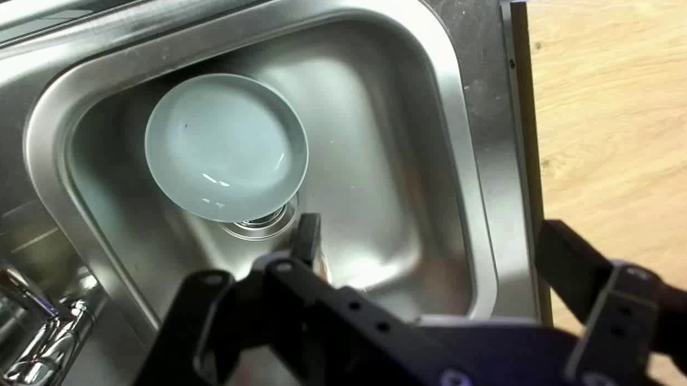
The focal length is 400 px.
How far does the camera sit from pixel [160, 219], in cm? 54.3 cm
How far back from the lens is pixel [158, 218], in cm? 54.1 cm
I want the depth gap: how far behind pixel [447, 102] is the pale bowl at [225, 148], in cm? 11.6 cm
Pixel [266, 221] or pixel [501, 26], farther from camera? pixel [266, 221]
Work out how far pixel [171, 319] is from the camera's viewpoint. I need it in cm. 9.4 cm
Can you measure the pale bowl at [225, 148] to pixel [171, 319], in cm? 45.6 cm
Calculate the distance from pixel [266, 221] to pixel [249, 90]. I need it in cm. 17.9 cm
